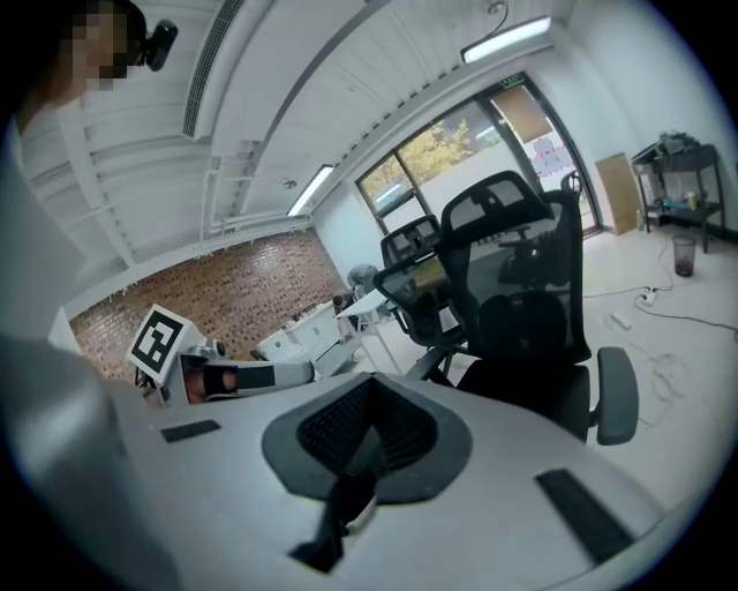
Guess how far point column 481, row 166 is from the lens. 78.5 in
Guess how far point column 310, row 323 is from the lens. 99.2 in
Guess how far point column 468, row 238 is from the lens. 20.9 in
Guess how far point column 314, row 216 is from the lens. 148.5 in
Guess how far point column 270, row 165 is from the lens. 75.9 in
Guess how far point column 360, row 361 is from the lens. 76.8 in
